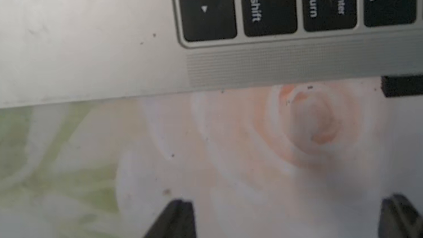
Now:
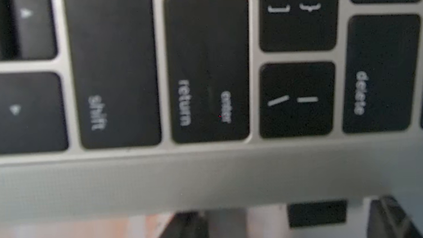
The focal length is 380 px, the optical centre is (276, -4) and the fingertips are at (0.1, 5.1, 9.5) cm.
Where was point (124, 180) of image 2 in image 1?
[273, 58]
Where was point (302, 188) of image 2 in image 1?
[395, 64]
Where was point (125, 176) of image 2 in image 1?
[273, 55]
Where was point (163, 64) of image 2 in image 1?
out of view
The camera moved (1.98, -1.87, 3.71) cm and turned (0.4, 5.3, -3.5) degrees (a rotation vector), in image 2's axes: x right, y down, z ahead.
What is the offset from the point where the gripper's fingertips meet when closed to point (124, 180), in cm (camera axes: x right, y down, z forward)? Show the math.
Match in image 1: (273, 58)
Lens distortion: small
Corrected for the turn = (273, 58) rotated by (-0.4, -5.3, 3.5) degrees = (234, 60)
Disparity in y = 60 − 180 = -120 px
Pixels from centre = 60 − (-4) = 64 px
Depth = (focal length × move down − pixels from centre × move ahead) ÷ disparity = (380 × (-1.87) − 64 × 3.71) ÷ (-120) = (-710.6 − 237.44) ÷ (-120) = -948.04 ÷ (-120) = 7.9 cm
Right of the camera ≈ -3.2 cm
Down from the camera ≈ 3.6 cm
Offset = (right, down, depth) − fingertips = (-3.2, 3.6, 7.9) − (0.1, 5.1, 9.5) = (-3.3, -1.5, -1.6) cm
Between the fingers? no
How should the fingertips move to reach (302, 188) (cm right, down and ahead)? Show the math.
Match in image 1: (395, 64)
Lens distortion: small
Corrected for the turn = (395, 64) rotated by (-0.4, -5.3, 3.5) degrees = (353, 71)
Disparity in y = 71 − 188 = -117 px
Pixels from centre = 71 − (-4) = 75 px
Depth = (focal length × move down − pixels from centre × move ahead) ÷ disparity = (380 × (-1.87) − 75 × 3.71) ÷ (-117) = (-710.6 − 278.25) ÷ (-117) = -988.85 ÷ (-117) = 8.5 cm
Right of the camera ≈ 0.6 cm
Down from the camera ≈ 4.0 cm
Offset = (right, down, depth) − fingertips = (0.6, 4.0, 8.5) − (0.1, 5.1, 9.5) = (0.5, -1.1, -1.0) cm
Between the fingers? maybe
